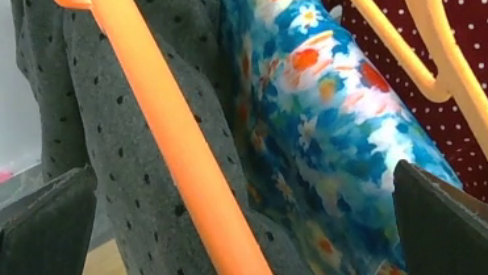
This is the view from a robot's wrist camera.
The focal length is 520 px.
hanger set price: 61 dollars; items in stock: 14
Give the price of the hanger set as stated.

61 dollars

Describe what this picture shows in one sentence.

A close-up from a gripper camera shows orange hangers alongside a dark grey spotted fabric, a blue floral fabric and a dark red fabric with small white dots.

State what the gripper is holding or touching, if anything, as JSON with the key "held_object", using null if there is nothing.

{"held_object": null}

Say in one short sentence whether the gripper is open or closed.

The gripper is open.

Is the floral garment at pixel column 334, row 138 positioned less than 9 in from the arm's fingertips? True or false?

True.

